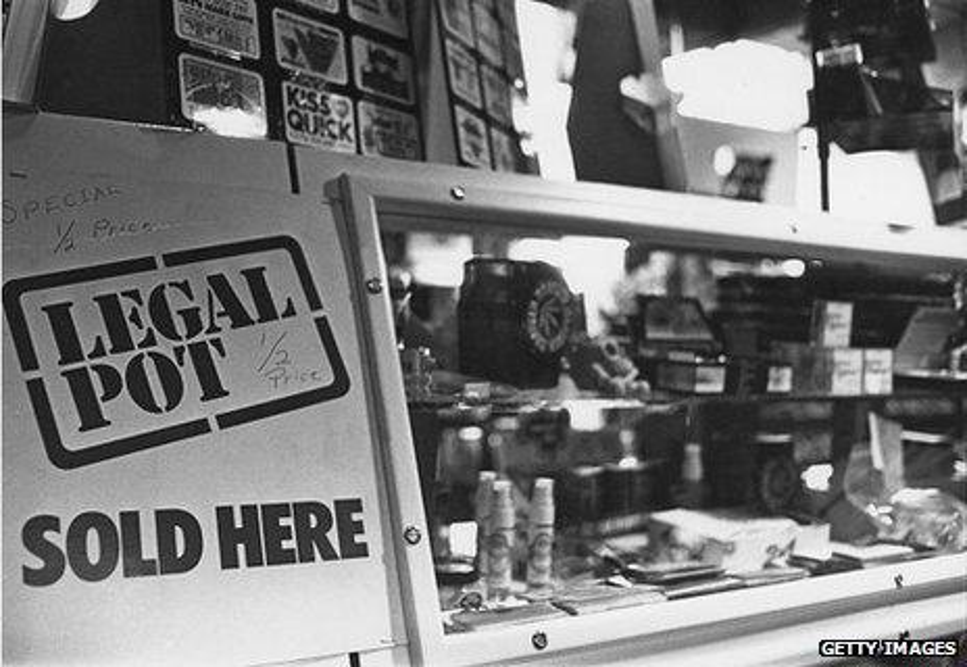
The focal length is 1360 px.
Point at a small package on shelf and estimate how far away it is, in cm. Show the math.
Location: (724, 538)
Edges: (649, 530), (792, 545)
Span in pixels = √((792 - 649)² + (545 - 530)²) = 144 px
Physical span ≈ 14.0 cm
Depth = focal length × physical span / span in pixels = 1360 × 14.0 / 144 = 132.2 cm
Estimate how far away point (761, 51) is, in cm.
147.9
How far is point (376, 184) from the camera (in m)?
1.085
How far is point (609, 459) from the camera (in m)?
1.397
